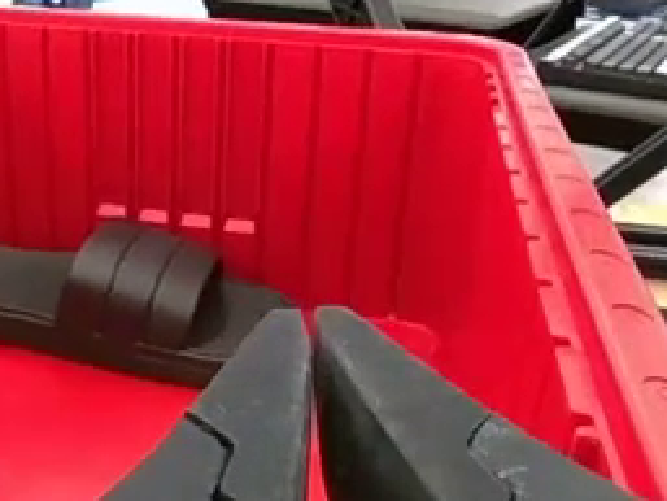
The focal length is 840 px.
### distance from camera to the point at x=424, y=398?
81 millimetres

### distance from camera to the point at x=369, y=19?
678 millimetres

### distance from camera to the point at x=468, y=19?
1224 millimetres

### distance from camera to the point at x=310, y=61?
414 millimetres

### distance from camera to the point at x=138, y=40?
420 millimetres

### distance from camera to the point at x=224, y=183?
442 millimetres

